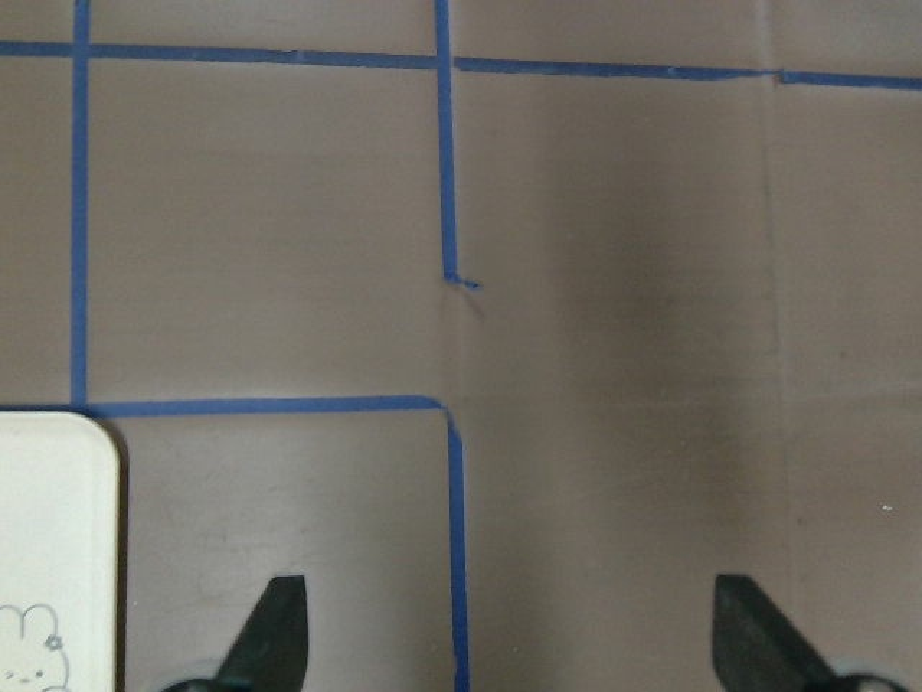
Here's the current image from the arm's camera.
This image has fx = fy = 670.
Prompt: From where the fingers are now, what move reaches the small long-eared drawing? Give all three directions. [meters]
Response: 0.285 m to the left, 0.166 m down, 0.238 m forward

